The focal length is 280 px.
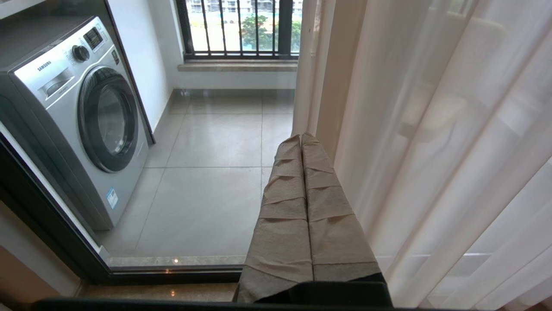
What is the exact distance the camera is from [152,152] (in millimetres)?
1673

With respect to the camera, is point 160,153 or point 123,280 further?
point 160,153

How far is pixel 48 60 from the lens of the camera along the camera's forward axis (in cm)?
90.0

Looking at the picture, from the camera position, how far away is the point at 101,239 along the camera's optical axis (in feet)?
4.156

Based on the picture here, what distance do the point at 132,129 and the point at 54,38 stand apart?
19.77 inches

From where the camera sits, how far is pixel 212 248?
1.273 m

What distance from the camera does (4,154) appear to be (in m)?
0.670

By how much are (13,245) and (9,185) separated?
0.673ft

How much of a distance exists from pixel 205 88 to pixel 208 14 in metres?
0.507

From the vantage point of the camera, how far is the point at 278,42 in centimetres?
201.3

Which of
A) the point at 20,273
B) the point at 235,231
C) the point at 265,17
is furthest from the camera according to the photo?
the point at 265,17

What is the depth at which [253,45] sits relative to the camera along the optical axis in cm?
202.1

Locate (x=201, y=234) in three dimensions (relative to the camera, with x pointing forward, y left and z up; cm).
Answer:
(131.5, 37.0, -35.1)

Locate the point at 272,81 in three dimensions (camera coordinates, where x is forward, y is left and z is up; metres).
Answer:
(2.072, 0.050, 0.589)

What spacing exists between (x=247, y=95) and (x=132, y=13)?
0.875 m

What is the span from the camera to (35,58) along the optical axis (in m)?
0.864

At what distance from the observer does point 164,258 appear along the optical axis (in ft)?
4.041

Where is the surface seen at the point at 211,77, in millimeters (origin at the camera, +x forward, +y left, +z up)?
(2020, 494, 610)

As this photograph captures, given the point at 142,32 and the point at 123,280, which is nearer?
the point at 123,280

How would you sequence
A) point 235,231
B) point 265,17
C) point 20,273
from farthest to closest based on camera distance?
point 265,17 > point 235,231 > point 20,273

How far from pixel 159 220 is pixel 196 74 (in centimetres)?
111.8

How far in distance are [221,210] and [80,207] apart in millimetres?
597
